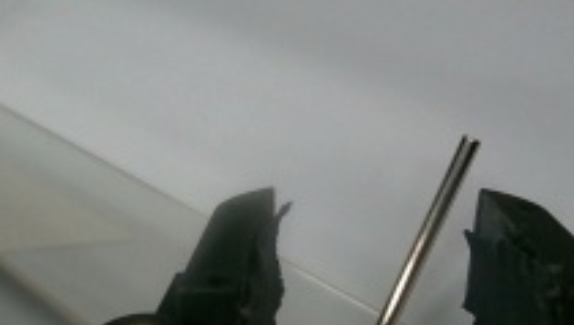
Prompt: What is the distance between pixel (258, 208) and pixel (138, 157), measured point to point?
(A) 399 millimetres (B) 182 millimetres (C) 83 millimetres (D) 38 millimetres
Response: (B) 182 millimetres

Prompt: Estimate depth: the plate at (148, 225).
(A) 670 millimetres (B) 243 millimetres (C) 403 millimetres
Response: (B) 243 millimetres

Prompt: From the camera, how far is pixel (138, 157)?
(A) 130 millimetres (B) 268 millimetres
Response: (B) 268 millimetres

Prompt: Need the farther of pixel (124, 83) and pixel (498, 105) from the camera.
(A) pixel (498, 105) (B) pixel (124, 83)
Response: (B) pixel (124, 83)

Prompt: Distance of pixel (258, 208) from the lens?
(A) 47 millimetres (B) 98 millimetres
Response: (B) 98 millimetres

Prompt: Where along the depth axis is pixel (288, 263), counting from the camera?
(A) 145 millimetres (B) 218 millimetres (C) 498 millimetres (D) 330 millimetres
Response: (B) 218 millimetres

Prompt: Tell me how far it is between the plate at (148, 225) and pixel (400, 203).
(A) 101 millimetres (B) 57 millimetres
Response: (A) 101 millimetres

